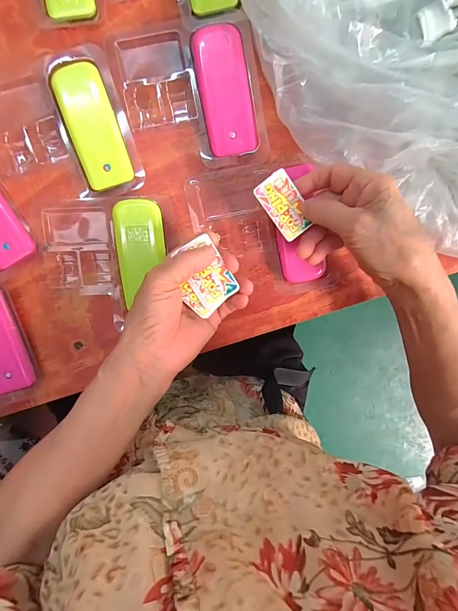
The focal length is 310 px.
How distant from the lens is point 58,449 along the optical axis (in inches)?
8.97

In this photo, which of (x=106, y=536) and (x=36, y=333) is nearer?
(x=106, y=536)

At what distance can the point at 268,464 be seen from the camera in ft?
0.773

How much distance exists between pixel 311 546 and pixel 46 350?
287 mm

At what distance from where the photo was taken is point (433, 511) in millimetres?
215

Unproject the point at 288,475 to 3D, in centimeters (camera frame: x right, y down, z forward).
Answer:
(4.3, 12.3, 22.7)

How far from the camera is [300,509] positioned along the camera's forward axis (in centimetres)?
20.4

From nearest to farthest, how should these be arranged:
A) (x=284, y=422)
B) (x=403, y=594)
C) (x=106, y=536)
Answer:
(x=403, y=594) → (x=106, y=536) → (x=284, y=422)

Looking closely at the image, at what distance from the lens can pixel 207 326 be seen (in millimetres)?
266

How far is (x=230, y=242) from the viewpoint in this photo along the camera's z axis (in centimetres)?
31.0

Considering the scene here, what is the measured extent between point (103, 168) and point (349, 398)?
1013 millimetres

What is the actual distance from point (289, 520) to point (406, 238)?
0.659ft

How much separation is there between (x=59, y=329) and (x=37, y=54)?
0.859 ft

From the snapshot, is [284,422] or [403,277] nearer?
[403,277]

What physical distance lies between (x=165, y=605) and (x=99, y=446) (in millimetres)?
105

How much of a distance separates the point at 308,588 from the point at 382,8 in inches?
15.91

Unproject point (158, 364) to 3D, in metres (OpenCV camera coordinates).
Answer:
(-0.052, 0.043, 0.230)

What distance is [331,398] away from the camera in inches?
41.29

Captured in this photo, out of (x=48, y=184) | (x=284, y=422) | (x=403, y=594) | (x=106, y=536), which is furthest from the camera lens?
(x=284, y=422)

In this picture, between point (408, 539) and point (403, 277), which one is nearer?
point (408, 539)

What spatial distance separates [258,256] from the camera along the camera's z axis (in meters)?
0.316

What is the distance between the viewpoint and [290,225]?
10.37 inches

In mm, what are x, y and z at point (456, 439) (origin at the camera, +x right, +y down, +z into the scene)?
(207, 122, 286)
